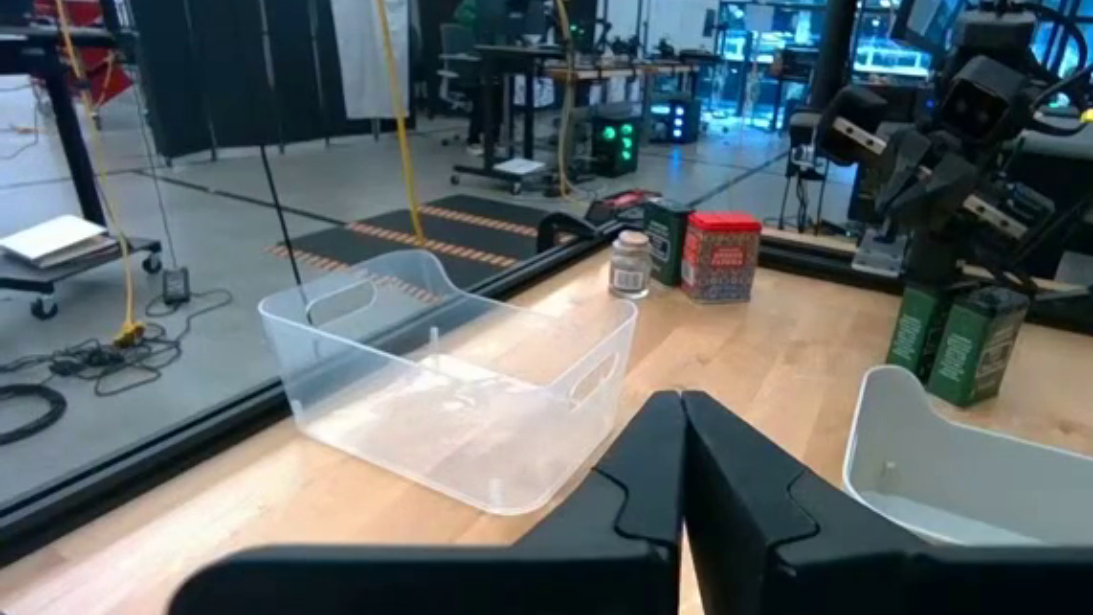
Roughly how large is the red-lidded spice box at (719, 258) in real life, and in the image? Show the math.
True size ~ 8.6 cm
Edges: (716, 301), (724, 213)
Size in the image = sqrt((724 - 716)**2 + (301 - 213)**2) = 88 px
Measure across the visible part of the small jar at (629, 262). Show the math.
True size ~ 6.5 cm
Edges: (629, 230), (629, 297)
Size in the image = 297 - 230 = 67 px
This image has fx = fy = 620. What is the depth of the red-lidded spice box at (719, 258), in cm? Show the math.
Distance = focal length * true size / size in the image = 620 * 8.6 / 88 = 60.6 cm
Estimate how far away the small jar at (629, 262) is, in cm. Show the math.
Distance = focal length * true size / size in the image = 620 * 6.5 / 67 = 60.1 cm
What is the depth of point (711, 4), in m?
4.46
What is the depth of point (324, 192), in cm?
405.1
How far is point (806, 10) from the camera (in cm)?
430.9
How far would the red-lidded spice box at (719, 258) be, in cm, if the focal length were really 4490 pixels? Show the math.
Distance = focal length * true size / size in the image = 4490 * 8.6 / 88 = 438.8 cm
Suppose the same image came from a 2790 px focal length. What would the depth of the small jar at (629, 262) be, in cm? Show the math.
Distance = focal length * true size / size in the image = 2790 * 6.5 / 67 = 270.7 cm
